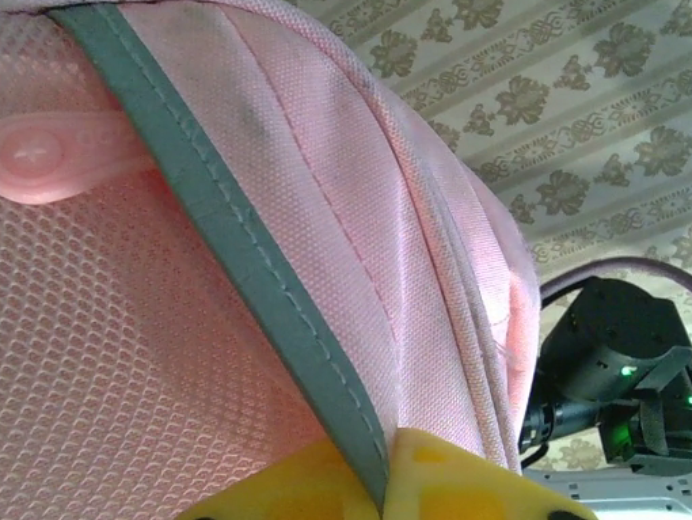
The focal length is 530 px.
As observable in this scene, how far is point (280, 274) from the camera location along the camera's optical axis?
80 mm

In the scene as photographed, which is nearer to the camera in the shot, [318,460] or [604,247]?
[318,460]

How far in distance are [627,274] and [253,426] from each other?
761 mm

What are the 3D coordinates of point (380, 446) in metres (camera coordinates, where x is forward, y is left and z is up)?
(0.075, -0.005, -0.027)

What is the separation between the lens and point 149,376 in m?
0.111

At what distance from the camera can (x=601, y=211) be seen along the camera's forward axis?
28.41 inches

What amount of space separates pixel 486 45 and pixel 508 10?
0.050 meters

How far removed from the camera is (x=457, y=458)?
7.7 cm

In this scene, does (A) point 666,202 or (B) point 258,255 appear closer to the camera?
(B) point 258,255

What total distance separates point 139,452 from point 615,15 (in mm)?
740

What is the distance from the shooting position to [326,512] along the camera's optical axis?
70mm

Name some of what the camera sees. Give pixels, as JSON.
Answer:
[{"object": "grey trim band", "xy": [205, 235]}]

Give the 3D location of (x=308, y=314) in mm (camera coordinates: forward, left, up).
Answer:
(79, 5, -8)

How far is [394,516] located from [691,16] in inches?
29.91

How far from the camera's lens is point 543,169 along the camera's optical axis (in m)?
0.732

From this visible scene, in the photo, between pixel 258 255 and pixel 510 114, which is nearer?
pixel 258 255

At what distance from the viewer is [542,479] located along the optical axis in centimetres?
52.6

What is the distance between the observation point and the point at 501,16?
2.263 feet
